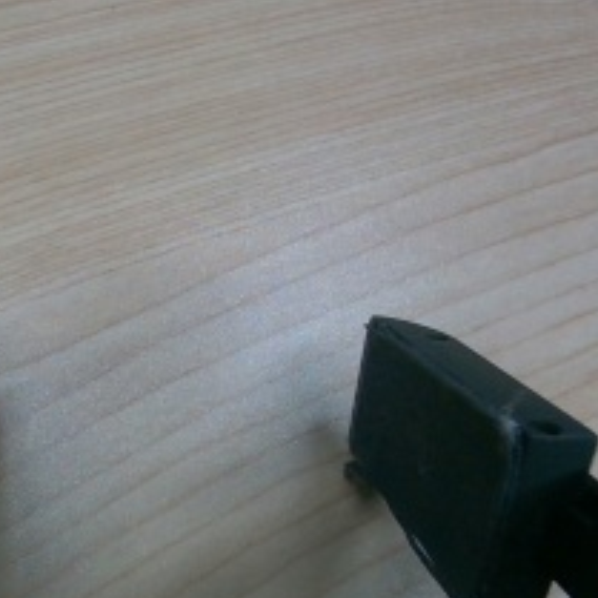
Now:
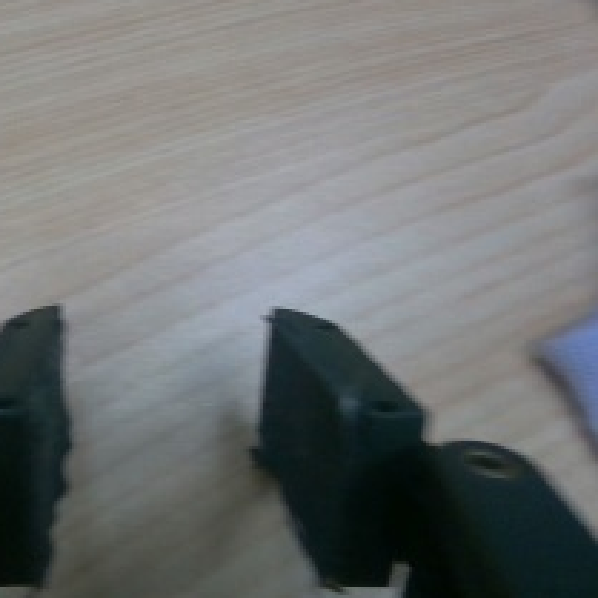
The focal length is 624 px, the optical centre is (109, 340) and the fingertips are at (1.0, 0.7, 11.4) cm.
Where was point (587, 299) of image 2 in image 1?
out of view
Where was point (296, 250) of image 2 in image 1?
[368, 273]
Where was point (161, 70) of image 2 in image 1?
[224, 85]
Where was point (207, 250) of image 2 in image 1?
[277, 272]
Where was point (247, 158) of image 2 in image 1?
[315, 177]
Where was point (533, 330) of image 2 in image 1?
out of view
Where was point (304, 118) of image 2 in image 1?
[374, 136]
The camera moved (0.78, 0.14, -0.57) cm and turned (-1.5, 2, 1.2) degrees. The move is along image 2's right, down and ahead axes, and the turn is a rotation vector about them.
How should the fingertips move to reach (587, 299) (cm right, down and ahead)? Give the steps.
Same point in image 1: out of view, so can't triangulate
Depth by eye ≈ 12.6 cm
Right of the camera ≈ 9.8 cm
Down from the camera ≈ -0.9 cm
From the fingertips = (right, down, depth) − fingertips = (9.8, -0.9, 12.6) − (1.0, 0.7, 11.4) = (8.8, -1.6, 1.2) cm
Between the fingers? no
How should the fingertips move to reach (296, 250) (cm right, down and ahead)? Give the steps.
Same point in image 1: (368, 273)
Lens distortion: small
Corrected for the turn = (368, 273) rotated by (1.5, -2, -1.2) degrees = (342, 252)
Disparity in x = 342 − 296 = 46 px
Pixels from centre = 342 − 109 = 233 px
Depth = (focal length × move right − pixels from centre × move ahead) / disparity = (624 × 0.78 − 233 × (-0.57)) / 46 = (486.72 − (-132.81)) / 46 = 619.53 / 46 = 13.5 cm
Right of the camera = (x − centre x) × depth / focal length = (296 − 109) × 13.5 / 624 = 4.0 cm
Down from the camera = (y − centre y) × depth / focal length = (250 − 340) × 13.5 / 624 = -1.9 cm
From the fingertips = (right, down, depth) − fingertips = (4.0, -1.9, 13.5) − (1.0, 0.7, 11.4) = (3.0, -2.6, 2.1) cm
Between the fingers? no
